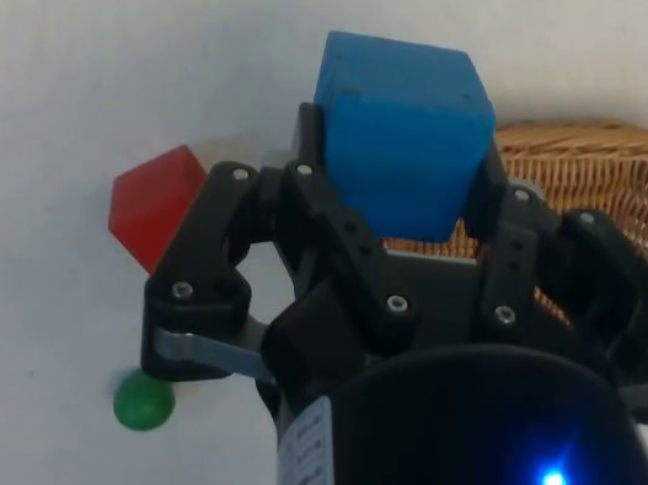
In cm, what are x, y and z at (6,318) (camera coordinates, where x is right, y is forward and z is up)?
(-21.6, 50.5, -5.2)

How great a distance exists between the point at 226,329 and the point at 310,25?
28.1cm

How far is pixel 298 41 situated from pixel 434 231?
8.41 inches

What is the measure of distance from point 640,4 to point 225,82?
8.93 inches

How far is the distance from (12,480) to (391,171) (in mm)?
549

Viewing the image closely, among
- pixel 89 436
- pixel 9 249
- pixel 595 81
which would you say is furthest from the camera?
pixel 89 436

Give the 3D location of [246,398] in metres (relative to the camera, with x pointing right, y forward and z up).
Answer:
(-0.061, 0.588, -0.124)

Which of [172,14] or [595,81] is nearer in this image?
[172,14]

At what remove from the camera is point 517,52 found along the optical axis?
1.381 ft

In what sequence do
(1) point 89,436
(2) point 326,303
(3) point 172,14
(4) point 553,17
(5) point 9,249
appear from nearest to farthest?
(2) point 326,303 → (3) point 172,14 → (4) point 553,17 → (5) point 9,249 → (1) point 89,436

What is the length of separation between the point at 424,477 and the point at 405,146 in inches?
4.45

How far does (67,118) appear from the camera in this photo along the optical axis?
0.415 metres

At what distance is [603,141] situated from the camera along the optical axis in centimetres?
38.8

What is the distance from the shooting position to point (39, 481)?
0.628 meters

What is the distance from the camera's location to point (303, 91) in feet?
1.379

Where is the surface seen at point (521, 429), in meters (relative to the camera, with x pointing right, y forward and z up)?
(0.029, 0.110, -0.027)

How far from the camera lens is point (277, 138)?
437 mm

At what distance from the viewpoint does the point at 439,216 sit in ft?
0.712

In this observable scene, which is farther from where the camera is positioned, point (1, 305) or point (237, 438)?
point (237, 438)

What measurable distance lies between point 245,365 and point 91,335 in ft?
1.332

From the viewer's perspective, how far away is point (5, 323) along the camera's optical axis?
0.508m

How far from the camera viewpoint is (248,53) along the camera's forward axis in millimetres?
402

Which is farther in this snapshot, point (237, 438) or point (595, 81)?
point (237, 438)
